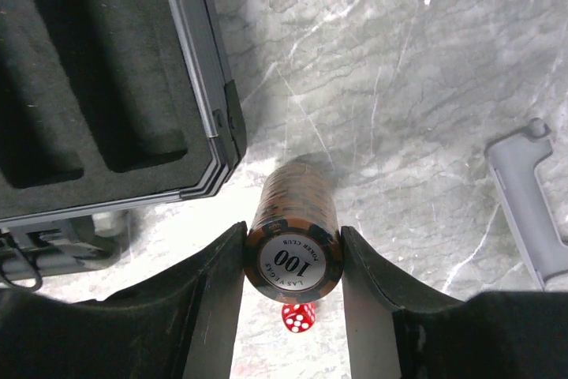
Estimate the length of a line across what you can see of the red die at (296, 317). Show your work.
Actual size ≈ 2.2 cm
Edges: (282, 318), (315, 317)
Apparent size = √((315 - 282)² + (318 - 317)²) = 33 px
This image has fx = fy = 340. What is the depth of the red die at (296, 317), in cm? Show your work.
Depth = focal length × actual size / apparent size = 340 × 2.2 / 33 = 22.7 cm
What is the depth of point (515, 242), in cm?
21.4
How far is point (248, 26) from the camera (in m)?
0.179
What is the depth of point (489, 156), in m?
0.186
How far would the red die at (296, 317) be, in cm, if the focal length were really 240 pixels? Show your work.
Depth = focal length × actual size / apparent size = 240 × 2.2 / 33 = 16.0 cm
